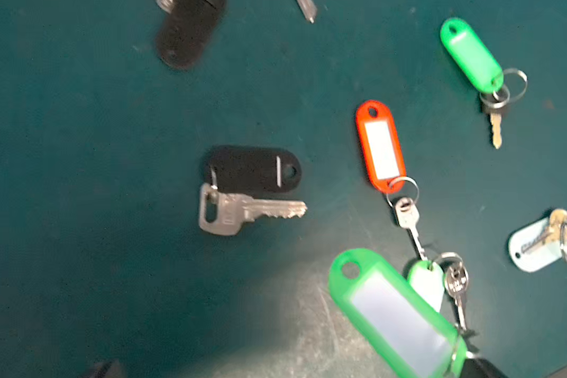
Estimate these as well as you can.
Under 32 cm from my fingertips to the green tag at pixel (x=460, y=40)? yes
